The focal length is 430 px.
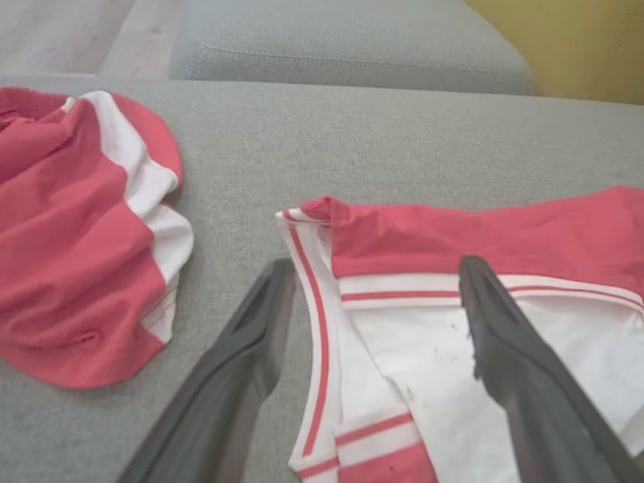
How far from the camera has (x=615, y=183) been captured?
32.9cm

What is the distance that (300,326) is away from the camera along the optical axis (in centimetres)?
21.9

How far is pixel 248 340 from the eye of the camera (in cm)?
8.4

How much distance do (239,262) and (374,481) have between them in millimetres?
132

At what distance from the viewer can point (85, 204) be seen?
0.752 ft

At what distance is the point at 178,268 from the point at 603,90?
69.9 centimetres

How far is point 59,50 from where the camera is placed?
1.27 metres

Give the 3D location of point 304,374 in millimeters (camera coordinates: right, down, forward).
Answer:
(-8, 62, 203)

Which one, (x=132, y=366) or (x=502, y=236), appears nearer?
(x=132, y=366)

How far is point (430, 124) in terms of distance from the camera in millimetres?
378

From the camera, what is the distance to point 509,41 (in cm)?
78.1

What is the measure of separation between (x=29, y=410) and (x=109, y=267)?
65 mm

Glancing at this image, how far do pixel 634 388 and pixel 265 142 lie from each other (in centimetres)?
27.9

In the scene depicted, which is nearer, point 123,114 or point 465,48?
point 123,114

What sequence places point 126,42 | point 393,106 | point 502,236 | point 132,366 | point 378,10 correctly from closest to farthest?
1. point 132,366
2. point 502,236
3. point 393,106
4. point 378,10
5. point 126,42

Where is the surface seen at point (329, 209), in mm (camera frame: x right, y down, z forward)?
(4, -16, 217)

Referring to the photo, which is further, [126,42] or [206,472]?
[126,42]

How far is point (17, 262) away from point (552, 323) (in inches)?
9.93

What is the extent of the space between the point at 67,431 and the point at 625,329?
253mm

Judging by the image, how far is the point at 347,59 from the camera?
0.59 metres

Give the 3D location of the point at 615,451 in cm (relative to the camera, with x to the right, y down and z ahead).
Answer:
(4.0, 2.9, 5.4)

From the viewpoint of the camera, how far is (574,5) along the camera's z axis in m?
0.62

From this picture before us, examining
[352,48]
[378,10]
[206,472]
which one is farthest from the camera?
[378,10]
